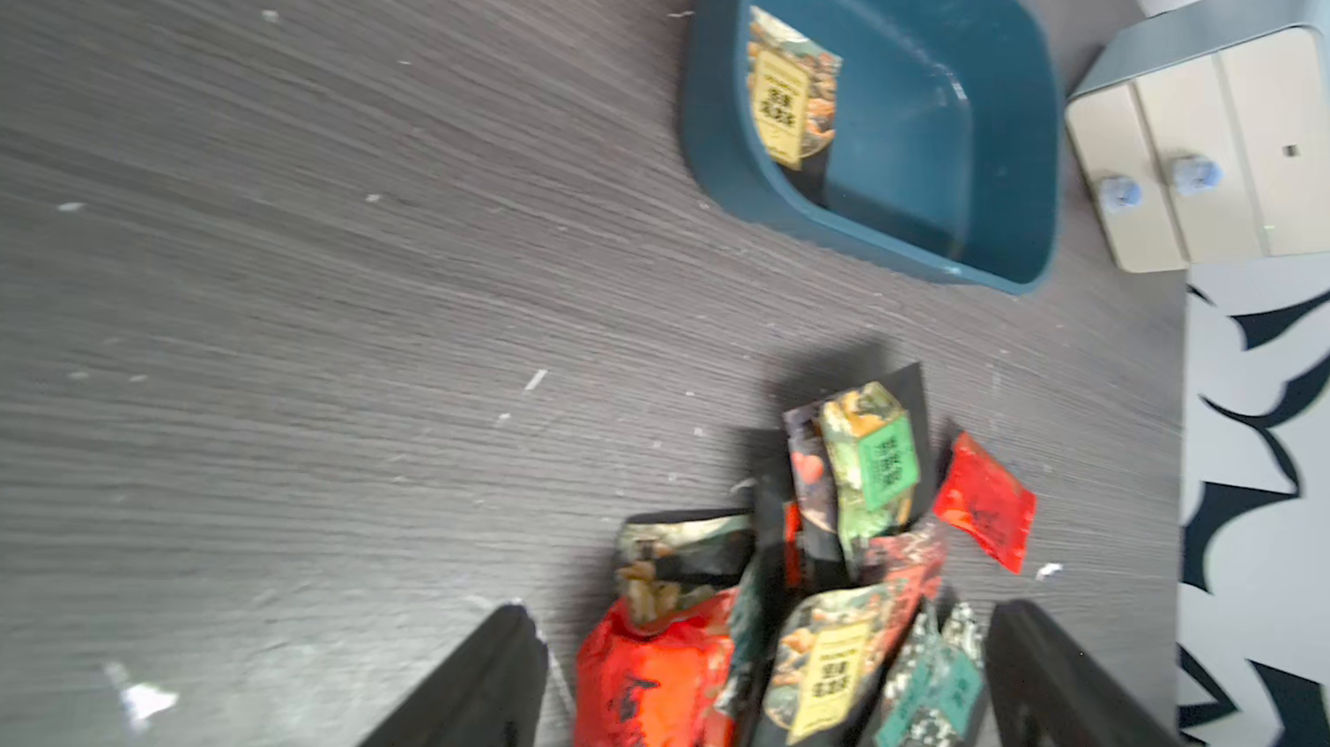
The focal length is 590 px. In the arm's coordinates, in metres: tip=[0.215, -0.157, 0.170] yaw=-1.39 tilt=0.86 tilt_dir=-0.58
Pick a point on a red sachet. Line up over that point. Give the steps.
Red sachet: pixel (988, 506)
Going straight down, the gripper lands at: (480, 498)
Error right in the picture ≈ 0.313 m
Error up in the picture ≈ -0.038 m
Picture right, in the arm's axes = (cos(yaw), sin(yaw)) = (cos(-1.39), sin(-1.39)) = (0.180, -0.984)
Picture up, in the arm's axes = (-sin(yaw), cos(yaw)) = (0.984, 0.180)
Move = error right · picture right + error up · picture up = 0.313 · (0.180, -0.984) + (-0.038) · (0.984, 0.180) = (0.019, -0.315) m
New position = tip + move = (0.215, -0.157) + (0.019, -0.315) = (0.234, -0.472) m
Length of the move = √(0.019² + (-0.315)²) = 0.316 m
Lined up already (within 0.02 m)? 0.316 ≥ 0.02, so no
